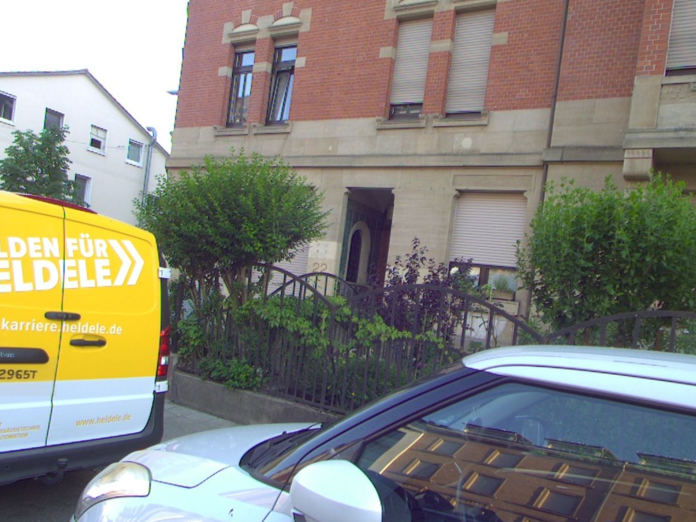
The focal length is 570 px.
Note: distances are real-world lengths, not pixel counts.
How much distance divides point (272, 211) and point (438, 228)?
20.4 feet

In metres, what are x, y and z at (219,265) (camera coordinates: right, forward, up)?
(-1.41, 6.34, -0.06)

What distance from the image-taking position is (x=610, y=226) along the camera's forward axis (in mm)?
4380

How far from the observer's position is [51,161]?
2688 cm

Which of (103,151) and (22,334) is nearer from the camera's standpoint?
(22,334)

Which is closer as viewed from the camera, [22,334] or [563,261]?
[22,334]

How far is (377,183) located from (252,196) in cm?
661

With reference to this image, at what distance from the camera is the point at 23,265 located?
10.4ft

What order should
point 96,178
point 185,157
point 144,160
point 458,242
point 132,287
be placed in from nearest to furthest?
point 132,287 → point 458,242 → point 185,157 → point 96,178 → point 144,160

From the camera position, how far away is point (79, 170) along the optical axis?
109 ft

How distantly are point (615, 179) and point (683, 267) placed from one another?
2.70ft

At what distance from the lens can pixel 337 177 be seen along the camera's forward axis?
43.2 feet

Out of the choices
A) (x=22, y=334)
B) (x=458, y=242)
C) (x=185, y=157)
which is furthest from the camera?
(x=185, y=157)

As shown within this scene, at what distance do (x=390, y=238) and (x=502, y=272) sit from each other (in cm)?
402

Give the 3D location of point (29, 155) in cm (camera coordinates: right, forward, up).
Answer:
(-1444, 2655, 459)

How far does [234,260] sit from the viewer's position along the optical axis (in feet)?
20.5

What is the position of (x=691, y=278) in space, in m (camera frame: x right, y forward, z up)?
(2.58, 4.25, -0.12)

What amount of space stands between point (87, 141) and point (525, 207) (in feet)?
97.4

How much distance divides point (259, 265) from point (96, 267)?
2.74m

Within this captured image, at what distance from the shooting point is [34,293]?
320 centimetres

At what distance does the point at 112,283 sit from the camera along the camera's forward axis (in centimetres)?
365

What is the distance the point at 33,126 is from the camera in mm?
31009

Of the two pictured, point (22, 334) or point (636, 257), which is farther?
point (636, 257)
